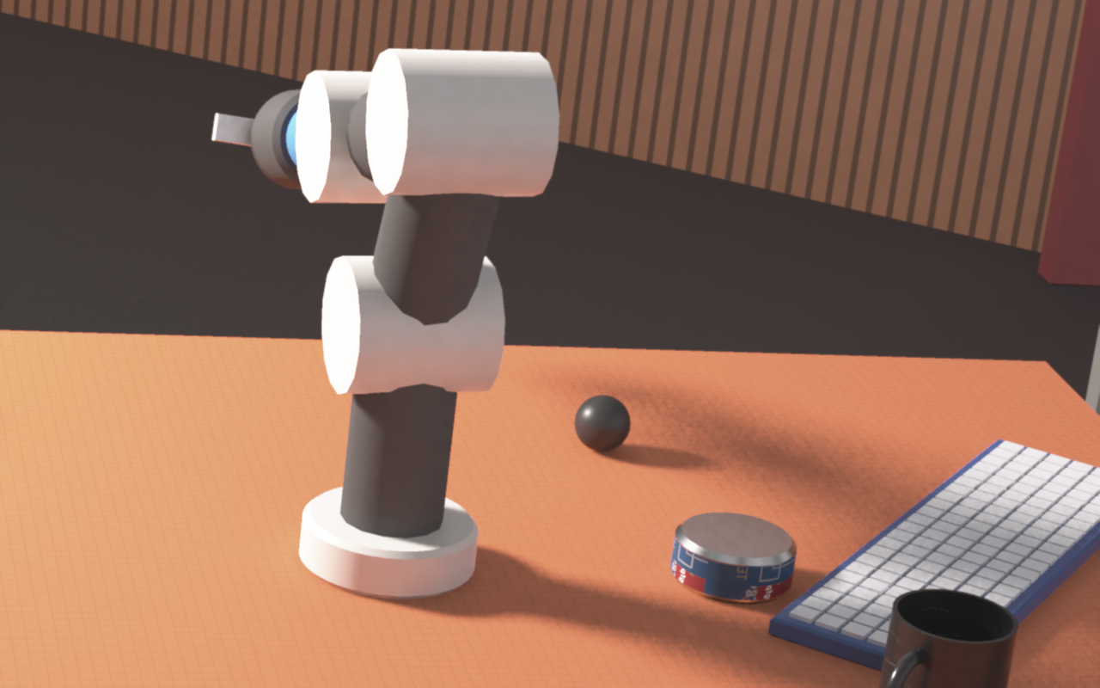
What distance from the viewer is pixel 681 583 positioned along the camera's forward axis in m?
2.206

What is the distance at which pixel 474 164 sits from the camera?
6.544 ft

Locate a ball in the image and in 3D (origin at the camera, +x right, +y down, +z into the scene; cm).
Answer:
(602,423), at (4.0, 5.9, 240.2)

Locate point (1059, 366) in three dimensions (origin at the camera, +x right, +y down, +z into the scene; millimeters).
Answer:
(815, 36, 5138)

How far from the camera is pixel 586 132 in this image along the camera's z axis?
5976 millimetres

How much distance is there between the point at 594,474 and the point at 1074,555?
35.7 cm

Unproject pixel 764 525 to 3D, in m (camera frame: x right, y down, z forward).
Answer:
(0.150, 0.126, 2.240)

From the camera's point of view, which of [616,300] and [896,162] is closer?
[616,300]

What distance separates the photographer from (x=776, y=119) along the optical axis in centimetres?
582.4

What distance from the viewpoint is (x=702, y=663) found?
2.100 m

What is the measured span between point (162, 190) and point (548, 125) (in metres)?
3.512

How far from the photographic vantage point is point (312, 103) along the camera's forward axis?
223.5 centimetres

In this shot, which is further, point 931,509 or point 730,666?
point 931,509

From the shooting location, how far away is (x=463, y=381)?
211.6 centimetres

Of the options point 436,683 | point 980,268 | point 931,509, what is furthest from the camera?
point 980,268

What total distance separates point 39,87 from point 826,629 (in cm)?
401.8

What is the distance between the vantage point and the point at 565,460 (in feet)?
7.882

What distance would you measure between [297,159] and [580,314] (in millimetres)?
2844
